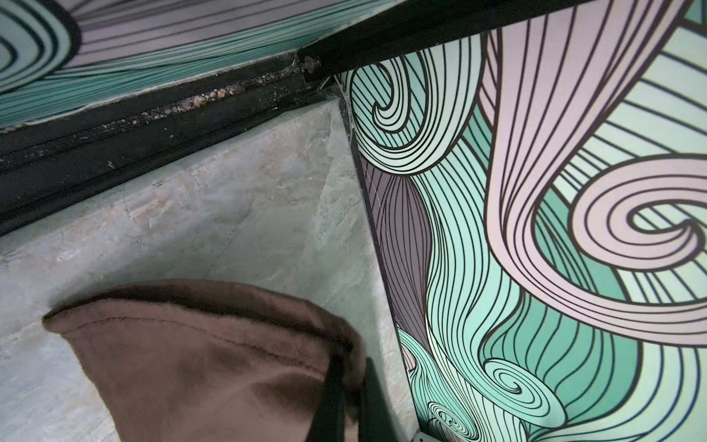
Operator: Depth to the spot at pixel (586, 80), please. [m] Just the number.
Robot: 0.156
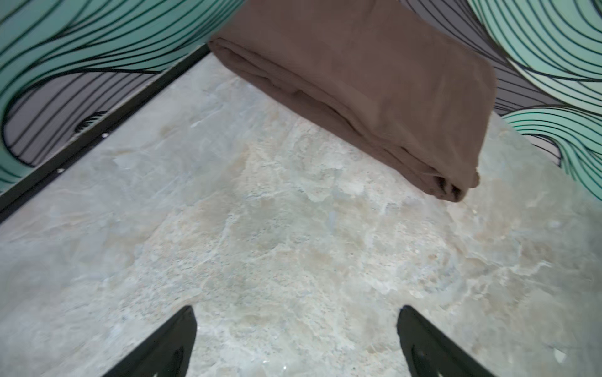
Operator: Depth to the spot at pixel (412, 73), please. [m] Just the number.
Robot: 0.290
